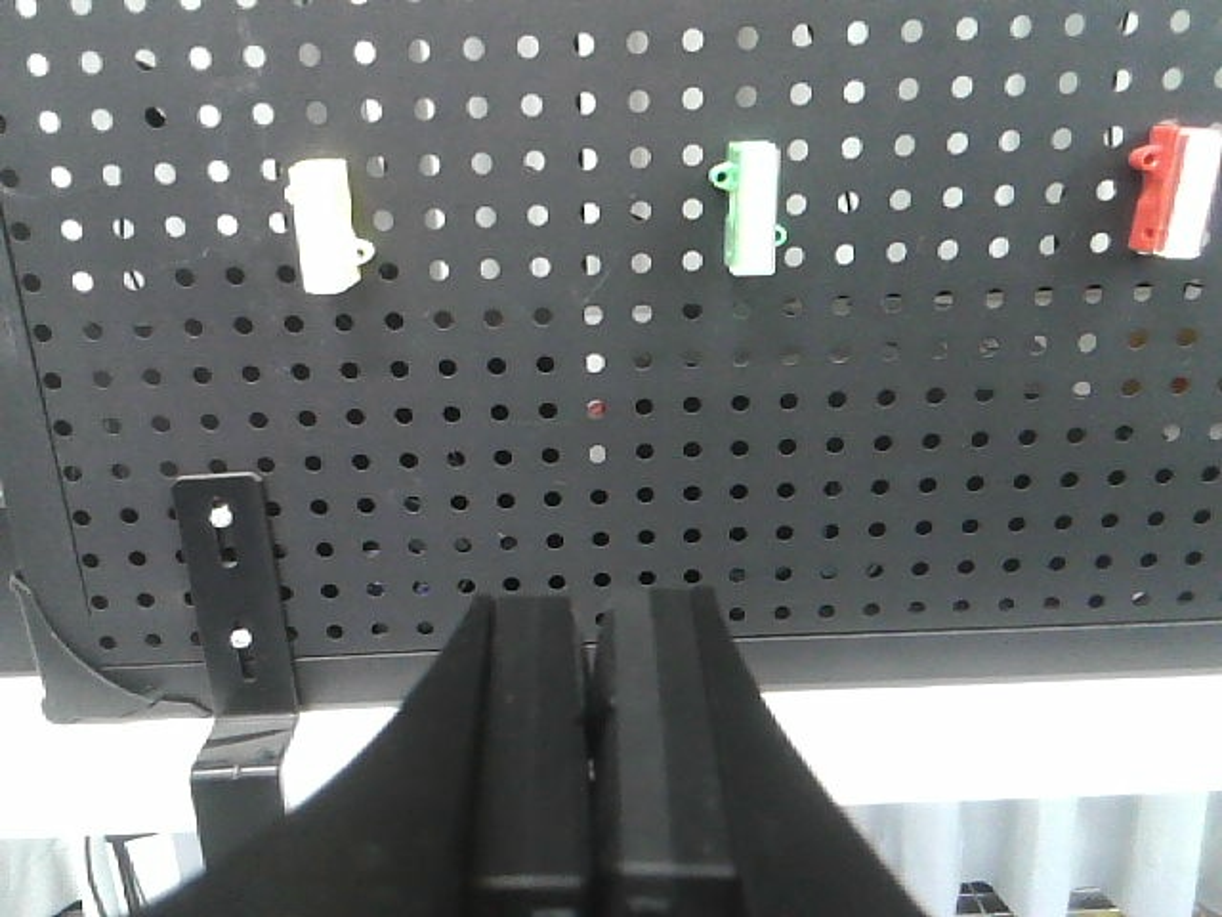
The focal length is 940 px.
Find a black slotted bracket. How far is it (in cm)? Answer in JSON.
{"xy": [233, 593], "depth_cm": 33.2}
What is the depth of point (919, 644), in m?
0.346
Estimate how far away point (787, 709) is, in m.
0.349
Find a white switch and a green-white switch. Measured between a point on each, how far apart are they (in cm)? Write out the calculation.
White switch: pixel (327, 226), depth ≈ 27.7 cm
Green-white switch: pixel (755, 207), depth ≈ 27.9 cm
Offset in the image plane ≈ 12.6 cm
Depth offset = 27.9 - 27.7 = 0.2 cm
Straight-line distance = √(offset in the image plane² + depth offset²) = √(12.6² + 0.2²) = 12.6 cm
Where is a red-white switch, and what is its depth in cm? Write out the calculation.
Location: (1173, 188)
Edge pixels: (1175, 123), (1175, 258)
Apparent size = 258 - 123 = 135 px
Real size ≈ 4.0 cm
Distance from the camera = focal length × real size / apparent size = 940 × 4.0 / 135 = 27.9 cm
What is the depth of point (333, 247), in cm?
27.9
